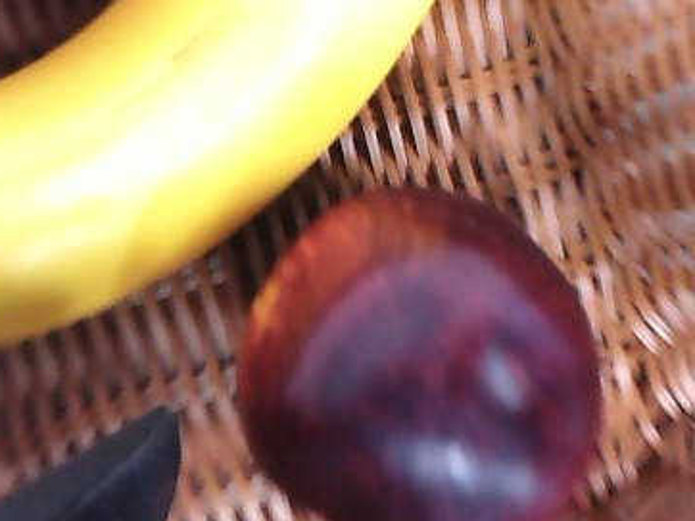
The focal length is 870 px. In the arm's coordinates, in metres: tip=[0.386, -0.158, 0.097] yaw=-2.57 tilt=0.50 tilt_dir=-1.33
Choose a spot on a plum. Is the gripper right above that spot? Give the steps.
Plum: pixel (421, 379)
Going straight down, the gripper lands at: (470, 426)
Offset right in the image: about -0.007 m
Offset up in the image: about 0.007 m
Image right, in the arm's axes = (cos(yaw), sin(yaw)) = (cos(-2.57), sin(-2.57)) = (-0.841, -0.541)
Image up, in the arm's axes = (-sin(yaw), cos(yaw)) = (0.541, -0.841)
Move = offset right * image right + offset up * image up = -0.007 * (-0.841, -0.541) + 0.007 * (0.541, -0.841) = (0.010, -0.002) m
New position = tip + move = (0.386, -0.158) + (0.010, -0.002) = (0.396, -0.160) m
Distance to move = sqrt(0.010^2 + (-0.002)^2) = 0.010 m
Lined up (within 0.02 m)? 0.010 < 0.02, so yes
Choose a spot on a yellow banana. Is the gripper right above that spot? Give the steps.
Yellow banana: pixel (200, 81)
Going straight down, the gripper lands at: (470, 426)
Offset right in the image: about -0.040 m
Offset up in the image: about 0.053 m
Image right, in the arm's axes = (cos(yaw), sin(yaw)) = (cos(-2.57), sin(-2.57)) = (-0.841, -0.541)
Image up, in the arm's axes = (-sin(yaw), cos(yaw)) = (0.541, -0.841)
Move = offset right * image right + offset up * image up = -0.040 * (-0.841, -0.541) + 0.053 * (0.541, -0.841) = (0.062, -0.023) m
New position = tip + move = (0.386, -0.158) + (0.062, -0.023) = (0.448, -0.181) m
Distance to move = sqrt(0.062^2 + (-0.023)^2) = 0.066 m
Lined up (within 0.02 m)? 0.066 >= 0.02, so no
